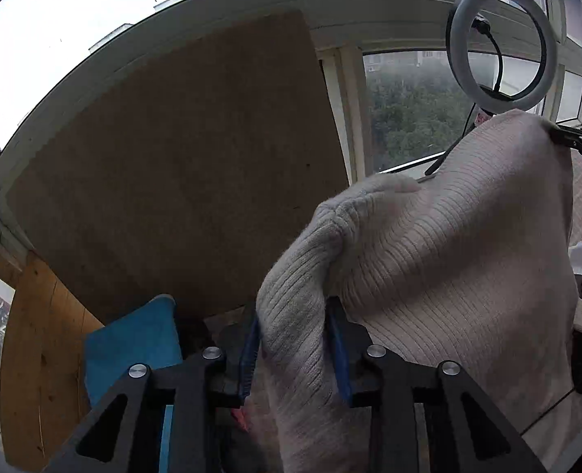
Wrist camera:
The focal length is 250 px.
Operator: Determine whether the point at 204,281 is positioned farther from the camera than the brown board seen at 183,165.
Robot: yep
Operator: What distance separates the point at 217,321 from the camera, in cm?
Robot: 41.6
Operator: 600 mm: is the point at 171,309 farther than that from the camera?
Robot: nope
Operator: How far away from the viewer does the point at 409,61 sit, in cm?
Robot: 34.9
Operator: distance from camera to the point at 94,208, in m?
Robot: 0.263
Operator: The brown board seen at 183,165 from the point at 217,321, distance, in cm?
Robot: 27.9
